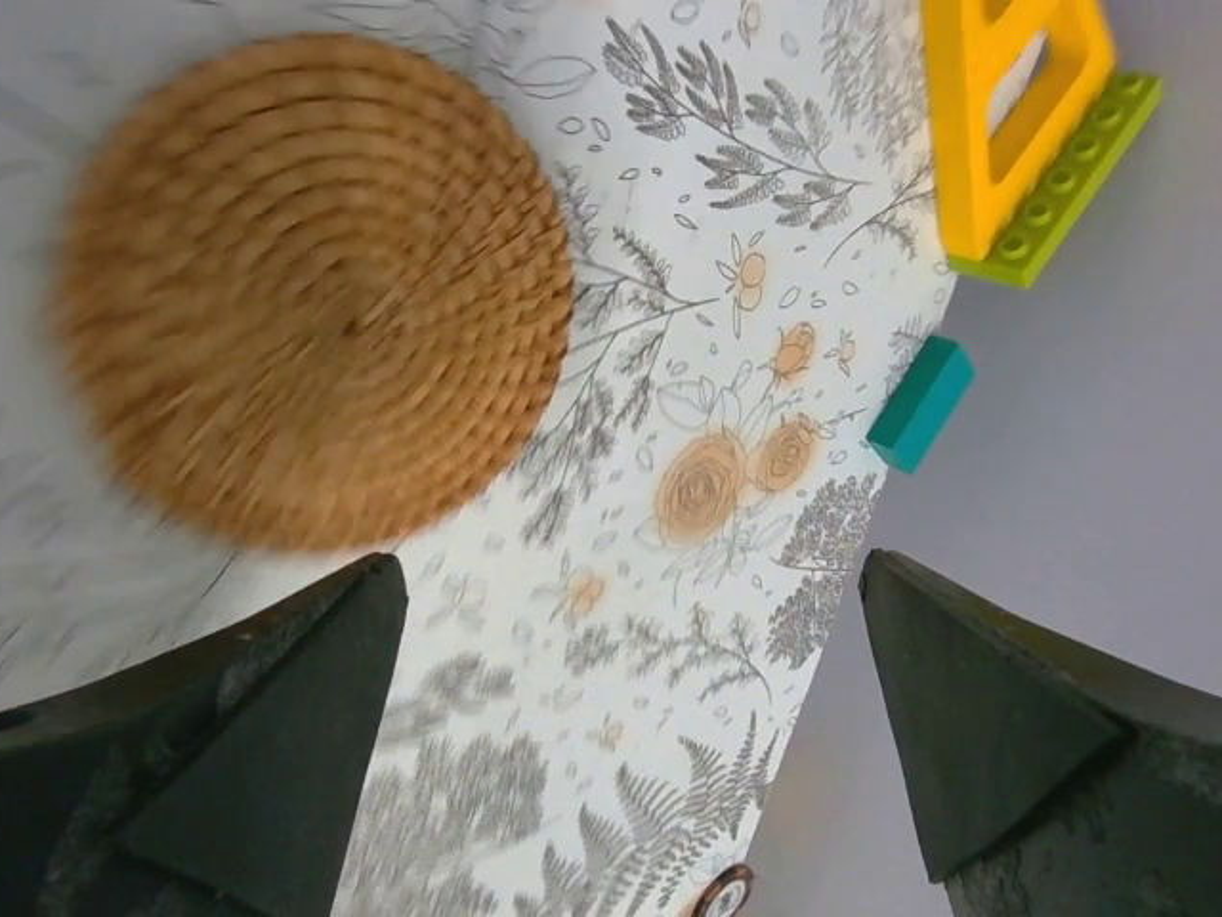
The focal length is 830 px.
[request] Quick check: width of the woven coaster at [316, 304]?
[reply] ~10.2 cm.
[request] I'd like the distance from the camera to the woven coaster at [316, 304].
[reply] ~16.4 cm.
